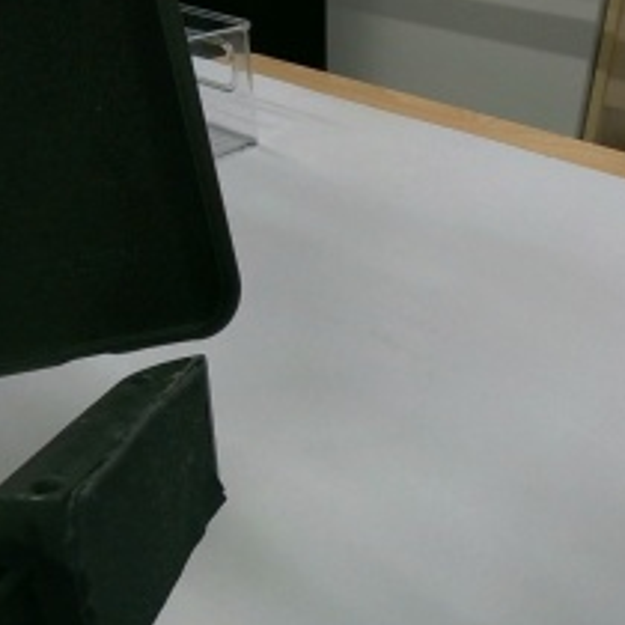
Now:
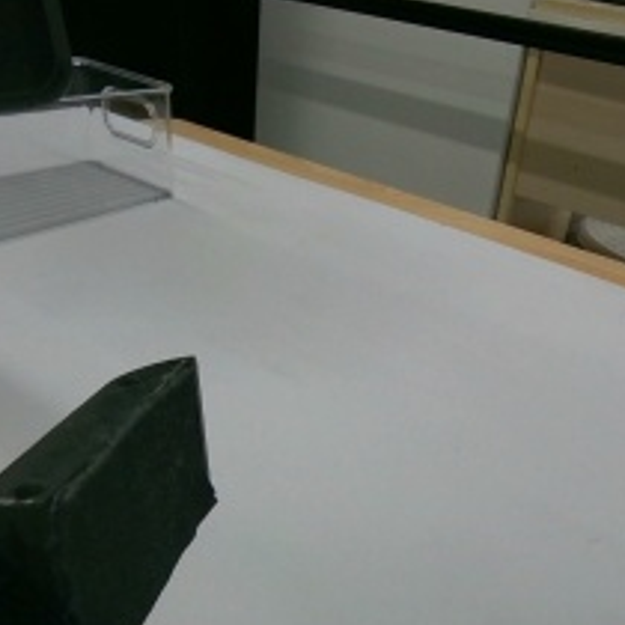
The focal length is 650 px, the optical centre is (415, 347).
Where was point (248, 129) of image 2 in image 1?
[322, 57]
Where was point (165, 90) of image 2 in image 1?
[242, 28]
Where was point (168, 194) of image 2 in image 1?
[252, 142]
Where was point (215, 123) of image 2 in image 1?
[294, 55]
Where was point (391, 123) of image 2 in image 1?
[468, 36]
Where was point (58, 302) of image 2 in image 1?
hidden
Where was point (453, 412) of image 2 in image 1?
[578, 375]
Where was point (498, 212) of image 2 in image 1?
[585, 129]
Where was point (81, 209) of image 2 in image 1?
hidden
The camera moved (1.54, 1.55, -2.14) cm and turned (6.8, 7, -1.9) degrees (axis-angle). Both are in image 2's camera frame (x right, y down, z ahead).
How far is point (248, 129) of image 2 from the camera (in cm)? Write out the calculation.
Same point in image 1: (322, 57)
Lens distortion: small
Without the rotation = (322, 57) rotated by (-6.8, -7, 1.9) degrees = (253, 136)
Shift in y = 136 - 129 = 7 px, too small to triangulate
Depth: about 155.5 cm
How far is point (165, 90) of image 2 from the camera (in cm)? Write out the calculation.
Same point in image 1: (242, 28)
Lens distortion: small
Without the rotation = (242, 28) rotated by (-6.8, -7, 1.9) degrees = (174, 102)
Shift in y = 102 - 90 = 12 px
Pixels from centre = 102 - 347 = -245 px
Depth = (focal length * move down - pixels from centre * move ahead) / shift = (650 * 1.55 - (-245) * (-2.14)) / 12 = (1007.5 - 524.3) / 12 = 483.2 / 12 = 40.3 cm
